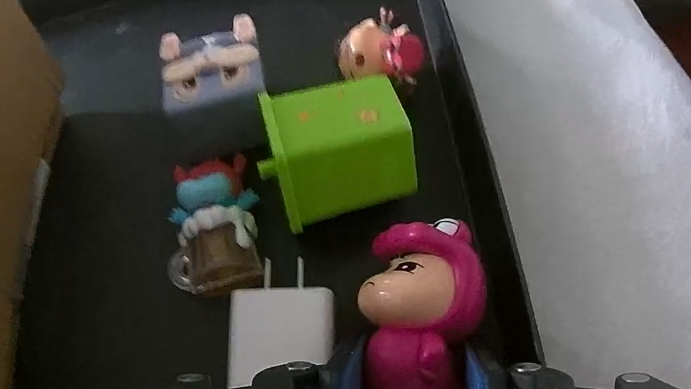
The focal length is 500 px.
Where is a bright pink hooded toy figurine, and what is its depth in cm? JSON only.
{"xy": [429, 301], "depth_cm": 12.1}
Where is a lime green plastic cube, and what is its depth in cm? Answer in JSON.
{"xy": [339, 142], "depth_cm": 14.9}
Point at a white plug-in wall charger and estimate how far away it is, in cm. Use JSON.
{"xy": [275, 325], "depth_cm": 14.8}
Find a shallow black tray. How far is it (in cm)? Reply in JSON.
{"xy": [107, 331], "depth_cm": 15.5}
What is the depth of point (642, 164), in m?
0.198
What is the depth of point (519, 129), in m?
0.205
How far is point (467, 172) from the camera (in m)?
0.187
